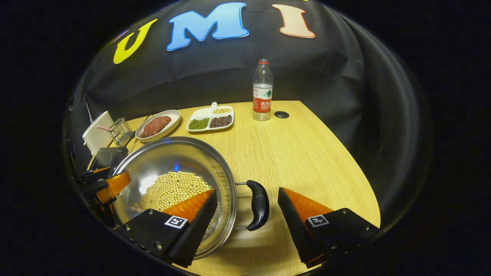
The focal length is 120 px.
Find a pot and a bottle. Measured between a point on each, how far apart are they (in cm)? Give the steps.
Pot: pixel (173, 153), depth ≈ 23.3 cm
Bottle: pixel (263, 75), depth ≈ 30.0 cm
Difference in the image plane ≈ 31.9 cm
Depth difference = 30.0 - 23.3 = 6.7 cm
Total distance = √(difference in the image plane² + depth difference²) = √(31.9² + 6.7²) = 32.6 cm
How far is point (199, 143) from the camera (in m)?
0.20
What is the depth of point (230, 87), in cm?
47.4
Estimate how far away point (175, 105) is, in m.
0.51
